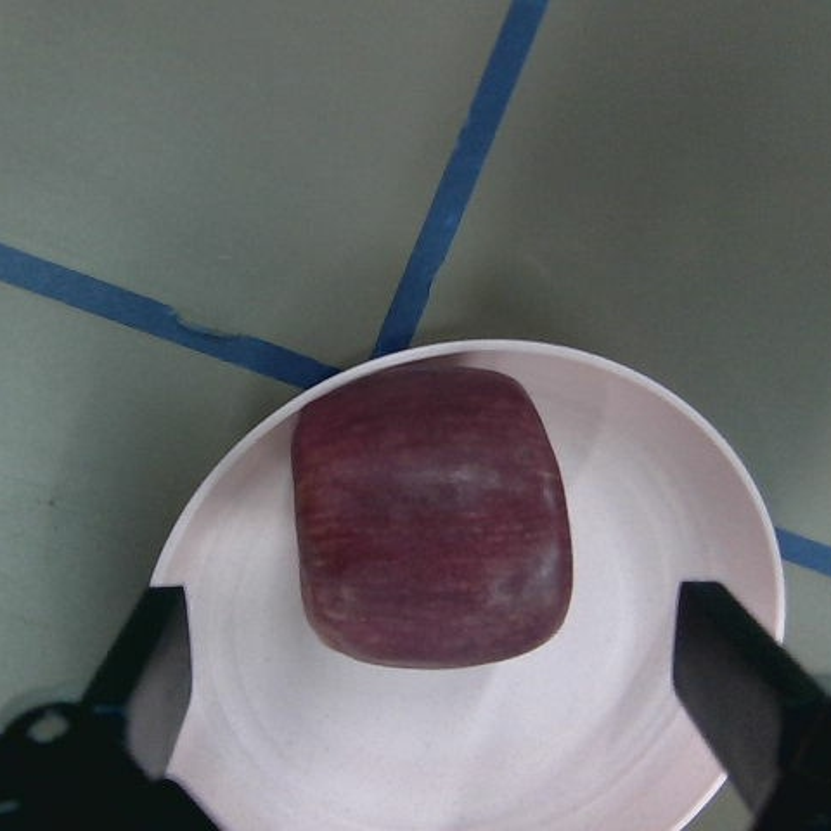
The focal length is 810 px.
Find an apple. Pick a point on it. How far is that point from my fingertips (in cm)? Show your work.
Where the fingertips would meet: pixel (429, 609), depth ~ 15.9 cm
Apple: pixel (428, 516), depth ~ 17.2 cm
Forward = object depth - fingertip depth = 17.2 - 15.9 = 1.3 cm
Right of the fingertips ~ 0.1 cm
Down from the fingertips ~ -1.7 cm
Straight-line distance = sqrt(forward**2 + right**2 + down**2) = sqrt(1.3**2 + 0.1**2 + (-1.7)**2) = 2.1 cm
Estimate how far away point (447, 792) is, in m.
0.28
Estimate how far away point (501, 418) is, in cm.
18.1
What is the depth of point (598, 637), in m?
0.27
